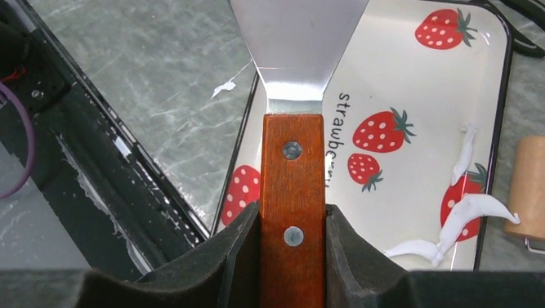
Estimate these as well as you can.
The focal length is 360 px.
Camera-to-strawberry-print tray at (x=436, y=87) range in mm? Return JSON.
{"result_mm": 371}

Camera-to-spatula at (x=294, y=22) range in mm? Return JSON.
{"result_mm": 147}

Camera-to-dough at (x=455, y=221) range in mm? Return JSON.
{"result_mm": 331}

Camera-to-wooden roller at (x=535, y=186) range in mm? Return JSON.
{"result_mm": 293}

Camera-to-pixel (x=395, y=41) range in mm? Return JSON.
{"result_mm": 396}

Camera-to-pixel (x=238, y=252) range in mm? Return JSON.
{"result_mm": 91}

